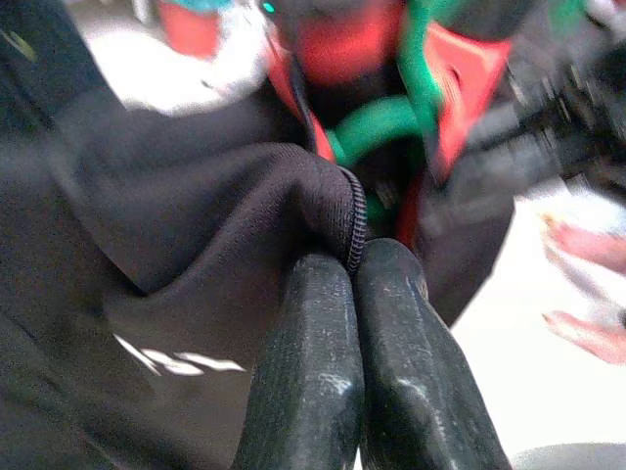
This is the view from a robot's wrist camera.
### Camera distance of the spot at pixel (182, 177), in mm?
~106 millimeters

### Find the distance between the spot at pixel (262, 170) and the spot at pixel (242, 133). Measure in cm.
~3 centimeters

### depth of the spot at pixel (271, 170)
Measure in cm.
~9 centimeters

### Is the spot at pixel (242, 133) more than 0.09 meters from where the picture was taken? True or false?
True

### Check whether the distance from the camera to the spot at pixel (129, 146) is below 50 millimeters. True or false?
False

